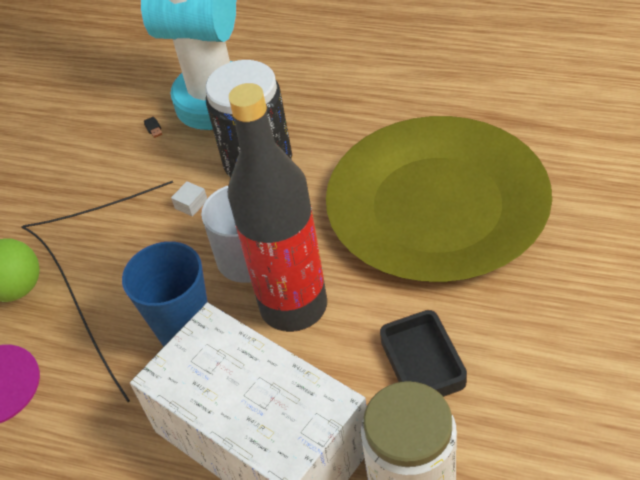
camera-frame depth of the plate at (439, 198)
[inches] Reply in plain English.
Maybe 41.6in.
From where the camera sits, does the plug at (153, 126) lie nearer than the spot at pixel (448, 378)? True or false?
false
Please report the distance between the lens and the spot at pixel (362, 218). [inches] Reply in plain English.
Looks like 41.0in.
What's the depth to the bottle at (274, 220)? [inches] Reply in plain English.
It's 32.5in away.
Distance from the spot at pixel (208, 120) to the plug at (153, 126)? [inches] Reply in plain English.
Roughly 3.1in.
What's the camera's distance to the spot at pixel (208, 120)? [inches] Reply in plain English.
Its depth is about 45.9in.
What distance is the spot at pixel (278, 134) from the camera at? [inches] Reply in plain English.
Around 41.9in.
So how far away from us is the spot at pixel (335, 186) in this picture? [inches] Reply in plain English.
Its depth is about 41.9in.
